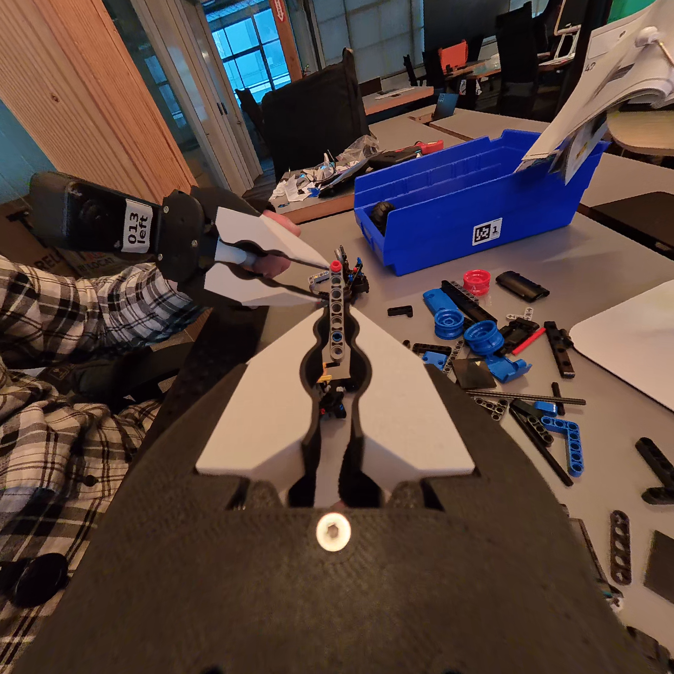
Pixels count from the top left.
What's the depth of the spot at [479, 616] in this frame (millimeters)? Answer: Around 41 mm.
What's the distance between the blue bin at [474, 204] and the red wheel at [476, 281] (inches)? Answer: Around 4.1 in.
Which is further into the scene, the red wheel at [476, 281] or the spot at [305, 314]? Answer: The spot at [305, 314].
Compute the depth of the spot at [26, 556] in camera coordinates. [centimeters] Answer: Around 21.3 cm.
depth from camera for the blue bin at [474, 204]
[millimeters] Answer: Around 366 mm.
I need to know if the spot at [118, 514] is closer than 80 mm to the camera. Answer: Yes.
